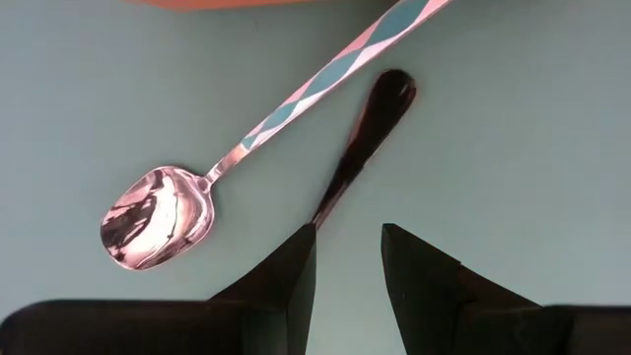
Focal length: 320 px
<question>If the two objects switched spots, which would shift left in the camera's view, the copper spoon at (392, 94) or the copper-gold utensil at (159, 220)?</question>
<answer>the copper spoon</answer>
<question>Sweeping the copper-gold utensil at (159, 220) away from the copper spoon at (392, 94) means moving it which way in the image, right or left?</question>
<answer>left</answer>
